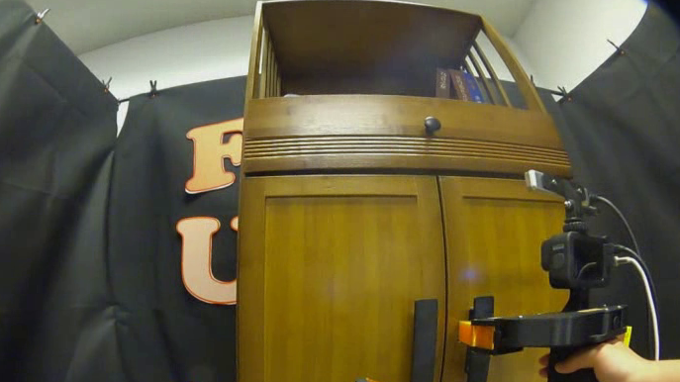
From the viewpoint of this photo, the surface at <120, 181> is 980 mm away.
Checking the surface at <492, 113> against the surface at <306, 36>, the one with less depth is the surface at <492, 113>.
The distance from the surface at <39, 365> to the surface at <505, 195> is 1203 mm.
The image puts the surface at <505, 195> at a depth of 459 mm.
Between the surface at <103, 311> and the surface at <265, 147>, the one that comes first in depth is the surface at <265, 147>.
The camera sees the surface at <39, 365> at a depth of 438 mm.
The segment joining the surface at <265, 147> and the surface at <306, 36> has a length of 548 mm.
